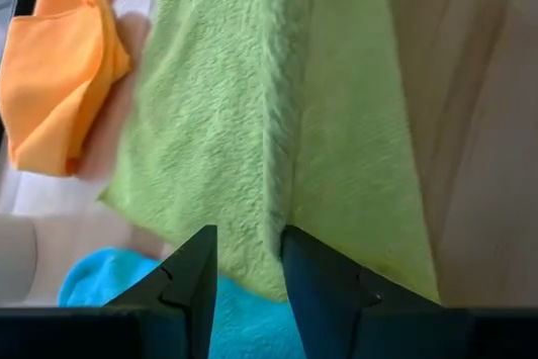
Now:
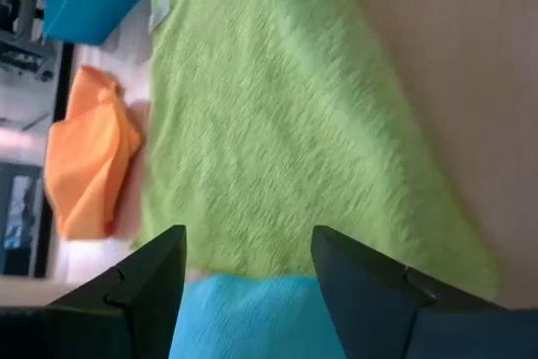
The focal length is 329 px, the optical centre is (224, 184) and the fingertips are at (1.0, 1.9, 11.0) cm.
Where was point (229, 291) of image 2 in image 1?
[232, 308]
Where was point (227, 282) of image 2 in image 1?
[230, 294]
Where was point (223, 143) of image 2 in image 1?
[247, 103]
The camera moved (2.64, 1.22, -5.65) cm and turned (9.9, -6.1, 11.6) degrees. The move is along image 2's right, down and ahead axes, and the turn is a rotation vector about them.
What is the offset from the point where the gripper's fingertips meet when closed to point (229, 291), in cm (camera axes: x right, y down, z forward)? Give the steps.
Same point in image 1: (232, 308)
Lens distortion: small
With the camera's turn undone = (232, 308) rotated by (-9.9, 6.1, -11.6) degrees = (303, 372)
Disparity in y = 372 − 291 = 81 px
Pixels from centre = 372 − 184 = 188 px
Depth = (focal length × move down − pixels from centre × move ahead) / disparity = (329 × 1.22 − 188 × (-5.65)) / 81 = (401.38 − (-1062.2)) / 81 = 1463.58 / 81 = 18.1 cm
Right of the camera = (x − centre x) × depth / focal length = (229 − 224) × 18.1 / 329 = 0.3 cm
Down from the camera = (y − centre y) × depth / focal length = (291 − 184) × 18.1 / 329 = 5.9 cm
Offset = (right, down, depth) − fingertips = (0.3, 5.9, 18.1) − (1.0, 1.9, 11.0) = (-0.7, 4.0, 7.1) cm
Is that point where the fingertips would close? no
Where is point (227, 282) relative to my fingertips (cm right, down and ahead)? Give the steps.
Same point in image 1: (230, 294)
Lens distortion: small
With the camera's turn undone = (230, 294) rotated by (-9.9, 6.1, -11.6) degrees = (297, 356)
Disparity in y = 356 − 282 = 74 px
Pixels from centre = 356 − 184 = 172 px
Depth = (focal length × move down − pixels from centre × move ahead) / disparity = (329 × 1.22 − 172 × (-5.65)) / 74 = (401.38 − (-971.8)) / 74 = 1373.18 / 74 = 18.6 cm
Right of the camera = (x − centre x) × depth / focal length = (227 − 224) × 18.6 / 329 = 0.2 cm
Down from the camera = (y − centre y) × depth / focal length = (282 − 184) × 18.6 / 329 = 5.5 cm
Offset = (right, down, depth) − fingertips = (0.2, 5.5, 18.6) − (1.0, 1.9, 11.0) = (-0.8, 3.6, 7.6) cm
Is that point where the fingertips would close? no
